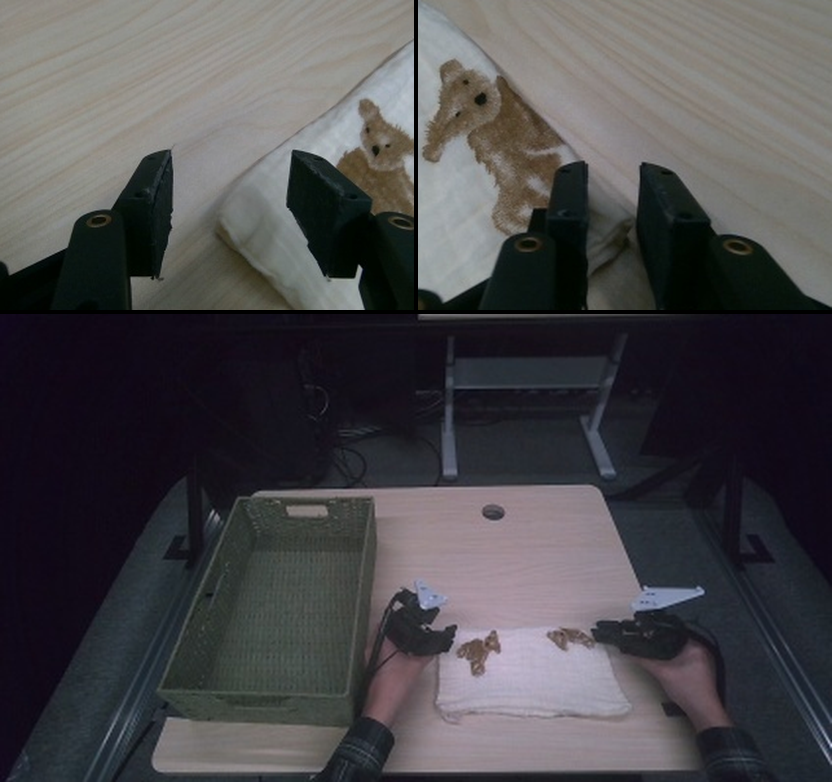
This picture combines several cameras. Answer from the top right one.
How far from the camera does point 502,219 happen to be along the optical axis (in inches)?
3.51

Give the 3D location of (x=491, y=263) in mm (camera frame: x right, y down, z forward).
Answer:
(-34, 28, 83)

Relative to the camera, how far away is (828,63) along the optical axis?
157 mm

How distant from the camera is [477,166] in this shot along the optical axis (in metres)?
0.10

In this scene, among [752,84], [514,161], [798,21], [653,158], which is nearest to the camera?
[514,161]

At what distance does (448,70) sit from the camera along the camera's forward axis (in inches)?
5.35

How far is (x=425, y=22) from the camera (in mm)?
157

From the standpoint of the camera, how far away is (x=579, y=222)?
7.0 centimetres

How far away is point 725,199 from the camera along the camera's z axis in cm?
12.2

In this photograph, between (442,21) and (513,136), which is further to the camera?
(442,21)

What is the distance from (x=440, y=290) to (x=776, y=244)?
0.10 metres

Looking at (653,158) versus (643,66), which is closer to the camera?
(653,158)

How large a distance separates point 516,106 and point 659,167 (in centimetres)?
5.7

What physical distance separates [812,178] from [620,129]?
0.07 meters

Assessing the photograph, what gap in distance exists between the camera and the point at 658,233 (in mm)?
77

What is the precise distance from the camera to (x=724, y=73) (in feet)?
0.50

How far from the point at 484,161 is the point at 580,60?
70mm

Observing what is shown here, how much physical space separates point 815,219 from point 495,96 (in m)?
0.12

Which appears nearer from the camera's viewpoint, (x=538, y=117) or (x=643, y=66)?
(x=538, y=117)

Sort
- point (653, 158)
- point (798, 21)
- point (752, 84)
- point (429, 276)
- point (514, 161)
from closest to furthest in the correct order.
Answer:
point (429, 276), point (514, 161), point (653, 158), point (752, 84), point (798, 21)

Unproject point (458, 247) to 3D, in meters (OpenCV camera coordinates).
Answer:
(-0.044, 0.025, 0.085)

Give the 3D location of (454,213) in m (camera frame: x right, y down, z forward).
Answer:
(-0.047, 0.016, 0.089)

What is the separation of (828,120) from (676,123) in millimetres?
57
